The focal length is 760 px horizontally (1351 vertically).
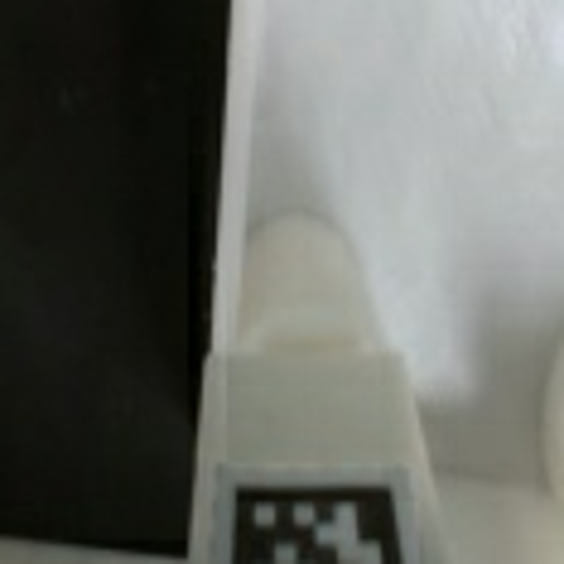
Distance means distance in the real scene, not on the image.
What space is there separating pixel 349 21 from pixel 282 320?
0.116 feet

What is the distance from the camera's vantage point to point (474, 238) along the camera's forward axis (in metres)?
0.152

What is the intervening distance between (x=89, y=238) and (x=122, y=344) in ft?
0.046

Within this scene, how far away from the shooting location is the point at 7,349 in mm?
152

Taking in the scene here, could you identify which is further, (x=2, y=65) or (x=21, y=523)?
(x=21, y=523)

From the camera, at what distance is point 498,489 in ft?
0.538

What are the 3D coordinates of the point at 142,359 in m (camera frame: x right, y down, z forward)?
(-0.028, 0.009, 0.154)

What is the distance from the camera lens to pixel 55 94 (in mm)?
142

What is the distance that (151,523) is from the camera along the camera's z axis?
6.40 inches

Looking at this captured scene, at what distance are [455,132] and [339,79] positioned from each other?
0.023 m

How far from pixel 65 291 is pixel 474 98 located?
0.270 ft

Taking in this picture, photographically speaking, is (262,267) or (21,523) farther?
(21,523)

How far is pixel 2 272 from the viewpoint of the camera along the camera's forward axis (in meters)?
0.149

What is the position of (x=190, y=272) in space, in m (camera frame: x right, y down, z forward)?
(-0.018, -0.001, 0.151)

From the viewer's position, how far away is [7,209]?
0.479ft

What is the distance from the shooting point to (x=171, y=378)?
0.155 meters

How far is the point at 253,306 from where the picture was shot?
13.2 cm

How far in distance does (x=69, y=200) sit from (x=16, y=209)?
0.40 inches

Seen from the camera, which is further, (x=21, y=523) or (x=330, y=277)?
(x=21, y=523)

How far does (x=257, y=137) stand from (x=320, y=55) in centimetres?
1.5

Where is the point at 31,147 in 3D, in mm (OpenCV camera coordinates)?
(-47, -14, 144)
